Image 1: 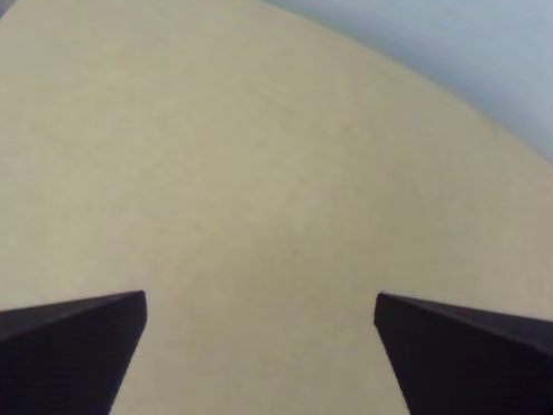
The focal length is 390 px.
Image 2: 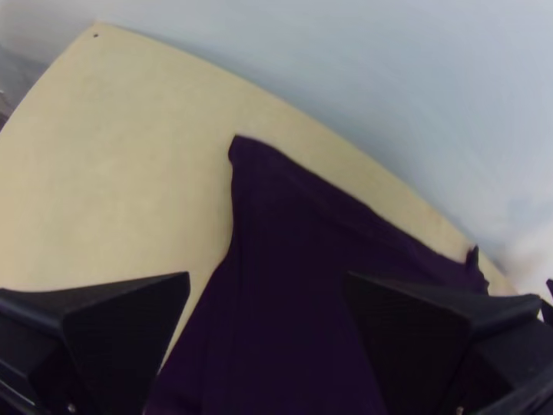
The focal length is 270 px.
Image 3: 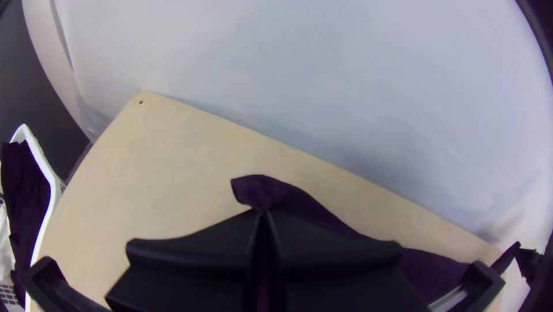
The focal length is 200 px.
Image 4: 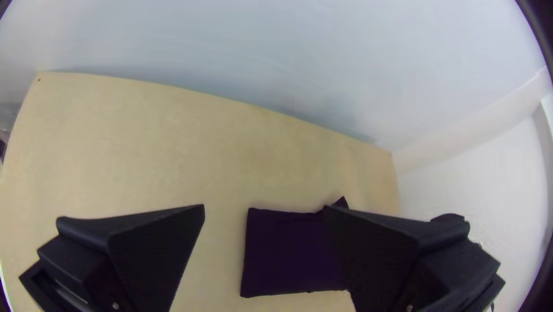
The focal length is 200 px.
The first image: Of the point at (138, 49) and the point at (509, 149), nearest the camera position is the point at (138, 49).
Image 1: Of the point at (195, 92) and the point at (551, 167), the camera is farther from the point at (551, 167).
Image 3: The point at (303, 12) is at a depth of 0.14 m.
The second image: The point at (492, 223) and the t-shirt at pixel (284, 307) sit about 0.48 m from each other.
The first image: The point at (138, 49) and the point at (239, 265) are 0.22 m apart.
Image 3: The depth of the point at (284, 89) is 0.22 m.
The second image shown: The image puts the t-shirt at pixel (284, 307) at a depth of 0.25 m.
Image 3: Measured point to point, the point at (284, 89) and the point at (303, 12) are 0.10 m apart.
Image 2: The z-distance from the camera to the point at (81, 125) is 0.21 m.
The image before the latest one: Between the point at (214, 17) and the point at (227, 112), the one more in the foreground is the point at (214, 17).
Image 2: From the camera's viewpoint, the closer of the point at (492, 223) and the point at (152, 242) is the point at (152, 242).
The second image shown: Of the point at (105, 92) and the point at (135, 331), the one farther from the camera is the point at (105, 92).
